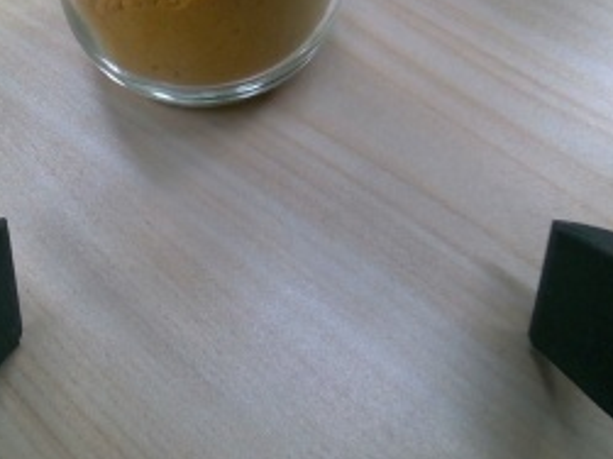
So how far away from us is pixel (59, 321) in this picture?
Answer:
4.7 inches
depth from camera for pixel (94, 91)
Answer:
5.9 inches
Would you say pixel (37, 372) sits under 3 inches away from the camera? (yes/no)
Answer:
No
